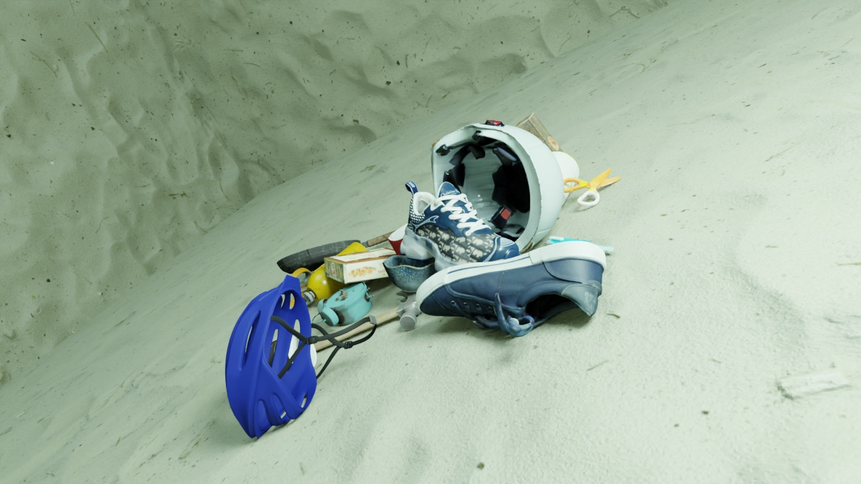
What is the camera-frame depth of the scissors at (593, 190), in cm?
110.2
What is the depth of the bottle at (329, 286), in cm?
133.4
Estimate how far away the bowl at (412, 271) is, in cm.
107.0
